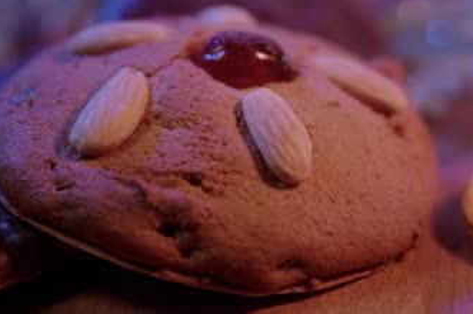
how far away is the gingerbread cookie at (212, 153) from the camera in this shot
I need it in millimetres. 233mm
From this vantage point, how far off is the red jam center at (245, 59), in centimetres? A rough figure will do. 25cm
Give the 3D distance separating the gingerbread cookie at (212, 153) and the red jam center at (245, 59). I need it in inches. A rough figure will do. 1in
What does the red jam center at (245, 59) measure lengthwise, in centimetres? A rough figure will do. 2cm
